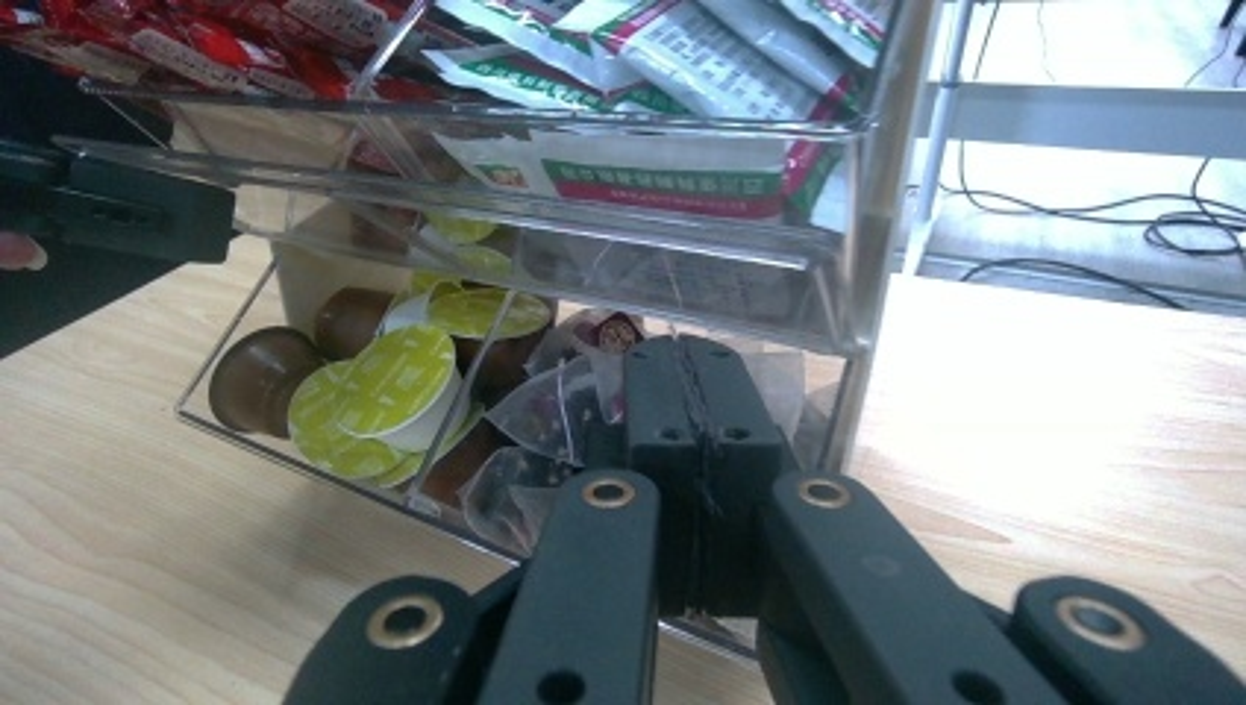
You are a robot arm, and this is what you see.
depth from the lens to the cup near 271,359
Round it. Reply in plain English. The cup near 271,359 lies at roughly 28 cm from the camera.
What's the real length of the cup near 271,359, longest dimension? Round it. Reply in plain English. The estimate for the length of the cup near 271,359 is 5 cm.
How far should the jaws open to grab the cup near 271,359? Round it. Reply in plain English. The estimated width of the cup near 271,359 is 4 cm.
